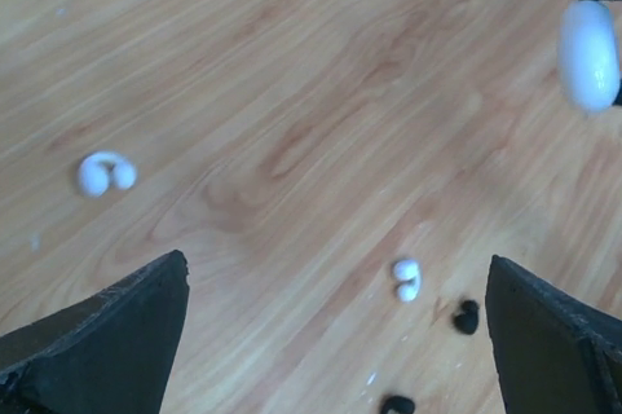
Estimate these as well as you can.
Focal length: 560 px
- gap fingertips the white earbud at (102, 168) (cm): 19.2
